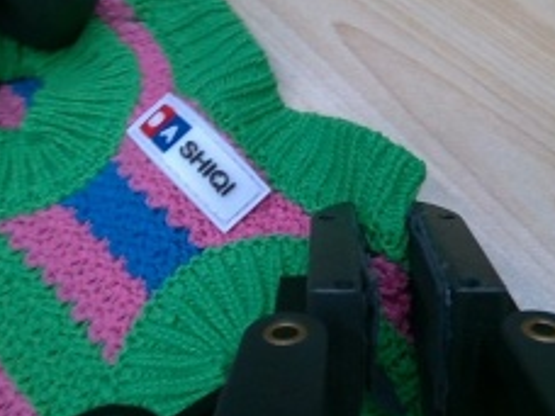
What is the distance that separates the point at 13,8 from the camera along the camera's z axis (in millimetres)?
139

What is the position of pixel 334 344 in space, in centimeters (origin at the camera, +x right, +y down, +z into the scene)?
(0.8, 1.8, 7.1)

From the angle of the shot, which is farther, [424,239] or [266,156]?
[266,156]

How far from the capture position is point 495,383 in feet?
0.217

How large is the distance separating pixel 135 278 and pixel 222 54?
6.0 cm

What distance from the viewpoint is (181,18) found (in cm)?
14.2

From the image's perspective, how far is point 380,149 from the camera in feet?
0.345

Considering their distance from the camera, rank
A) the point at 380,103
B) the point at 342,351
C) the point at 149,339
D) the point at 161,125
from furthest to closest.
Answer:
the point at 380,103 → the point at 161,125 → the point at 149,339 → the point at 342,351

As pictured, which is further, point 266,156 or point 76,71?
point 76,71

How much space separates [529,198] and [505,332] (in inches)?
2.62

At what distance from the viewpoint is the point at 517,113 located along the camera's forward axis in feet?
0.426

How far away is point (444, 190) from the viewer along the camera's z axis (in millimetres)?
124

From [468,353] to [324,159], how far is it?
0.049 meters

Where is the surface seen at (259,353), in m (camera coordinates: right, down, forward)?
(-0.002, 0.017, 0.063)

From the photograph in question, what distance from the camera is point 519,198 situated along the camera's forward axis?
120mm

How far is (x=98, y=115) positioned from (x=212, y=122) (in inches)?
1.06

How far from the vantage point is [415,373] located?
0.277ft

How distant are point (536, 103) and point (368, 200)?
0.065m

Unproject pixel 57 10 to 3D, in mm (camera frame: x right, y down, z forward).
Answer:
(-55, -50, 139)

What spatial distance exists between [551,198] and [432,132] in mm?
33

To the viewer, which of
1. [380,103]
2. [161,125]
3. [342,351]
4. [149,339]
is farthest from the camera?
[380,103]

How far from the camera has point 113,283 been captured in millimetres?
98

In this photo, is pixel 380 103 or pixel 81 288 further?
pixel 380 103
